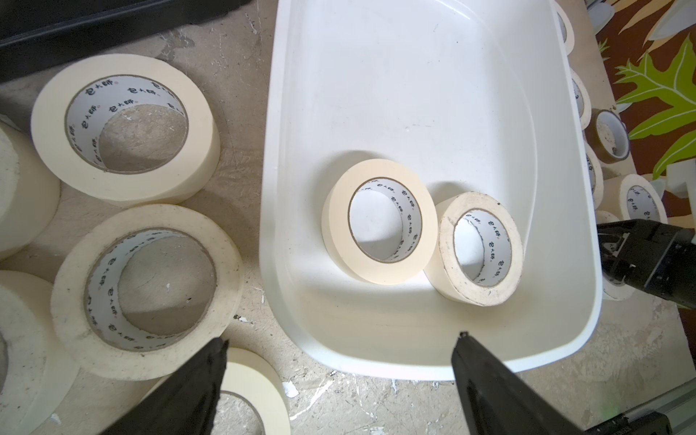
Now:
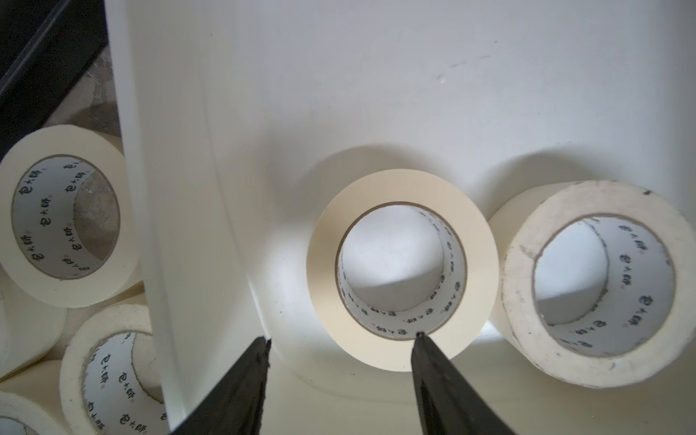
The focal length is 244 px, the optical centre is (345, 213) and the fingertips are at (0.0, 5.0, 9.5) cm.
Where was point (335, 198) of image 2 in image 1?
[348, 170]
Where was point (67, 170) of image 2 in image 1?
[127, 92]
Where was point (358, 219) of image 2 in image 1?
[366, 182]
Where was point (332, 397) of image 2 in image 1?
[326, 315]
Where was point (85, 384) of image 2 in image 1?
[93, 274]
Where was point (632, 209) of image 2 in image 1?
[493, 210]
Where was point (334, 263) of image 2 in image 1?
[348, 205]
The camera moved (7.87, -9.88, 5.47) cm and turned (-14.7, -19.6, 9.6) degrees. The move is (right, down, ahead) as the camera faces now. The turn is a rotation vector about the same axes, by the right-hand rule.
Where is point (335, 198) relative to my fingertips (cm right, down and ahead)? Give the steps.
Match in image 1: (348, 170)
Lens distortion: small
With the camera's turn undone = (348, 170) rotated by (14.7, 19.6, -9.6) degrees = (425, 88)
Disparity in y = 88 − 198 = -110 px
Pixels from centre = 88 − 213 = -125 px
Depth = (focal length × move down − pixels from centre × move ahead) / disparity = (244 × (-9.88) − (-125) × 5.47) / (-110) = (-2410.72 − (-683.75)) / (-110) = -1726.97 / (-110) = 15.7 cm
Right of the camera = (x − centre x) × depth / focal length = (335 − 345) × 15.7 / 244 = -0.6 cm
Down from the camera = (y − centre y) × depth / focal length = (198 − 213) × 15.7 / 244 = -1.0 cm
Offset = (right, down, depth) − fingertips = (-0.6, -1.0, 15.7) − (0.0, 5.0, 9.5) = (-0.6, -6.0, 6.2) cm
Would closing now pinch that exact spot? no
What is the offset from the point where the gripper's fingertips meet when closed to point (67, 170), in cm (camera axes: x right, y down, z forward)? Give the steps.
Match in image 1: (127, 92)
Lens distortion: small
With the camera's turn undone = (127, 92) rotated by (14.7, 19.6, -9.6) degrees = (209, 72)
Disparity in x = 209 − 67 = 142 px
Pixels from centre = 209 − 345 = -136 px
Depth = (focal length × move right − pixels from centre × move ahead) / disparity = (244 × 7.87 − (-136) × 5.47) / 142 = (1920.28 − (-743.92)) / 142 = 2664.2 / 142 = 18.8 cm
Right of the camera ≈ -21.6 cm
Down from the camera ≈ -3.1 cm
Offset = (right, down, depth) − fingertips = (-21.6, -3.1, 18.8) − (0.0, 5.0, 9.5) = (-21.6, -8.1, 9.3) cm
Would closing now pinch that exact spot? no
